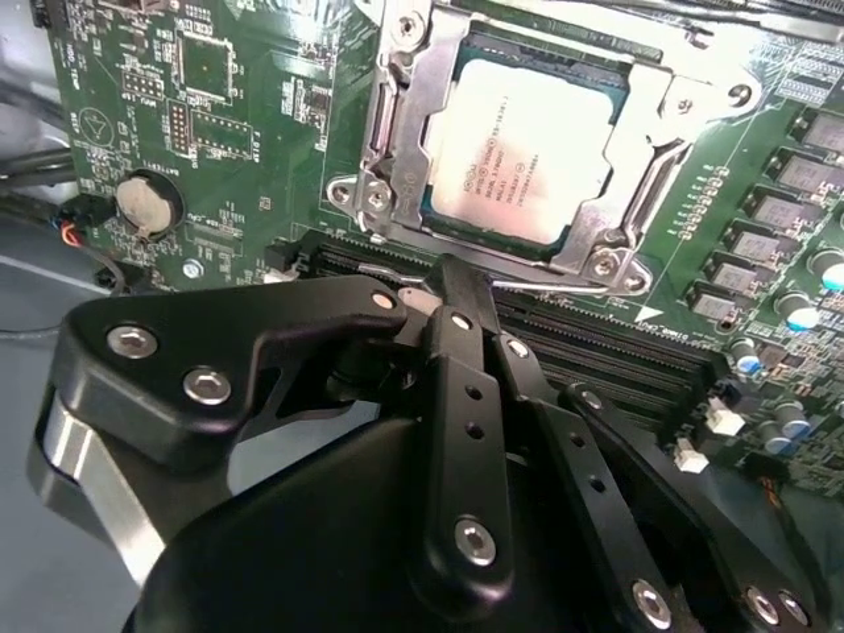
> How broad is the chip near (517, 164)?
I'd put it at 4.9 cm.
> What depth does the camera see the green motherboard at?
The green motherboard sits about 15.5 cm away.
